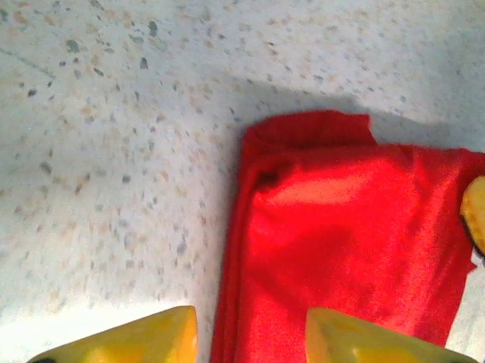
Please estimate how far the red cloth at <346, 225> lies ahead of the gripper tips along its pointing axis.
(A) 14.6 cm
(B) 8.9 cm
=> B
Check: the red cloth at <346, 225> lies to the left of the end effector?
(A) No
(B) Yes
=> A
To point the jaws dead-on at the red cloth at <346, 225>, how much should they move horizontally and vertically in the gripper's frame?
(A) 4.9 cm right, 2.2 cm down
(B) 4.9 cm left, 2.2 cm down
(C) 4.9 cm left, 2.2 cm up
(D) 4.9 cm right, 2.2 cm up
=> A
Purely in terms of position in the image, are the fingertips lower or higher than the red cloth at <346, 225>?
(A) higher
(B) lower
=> B
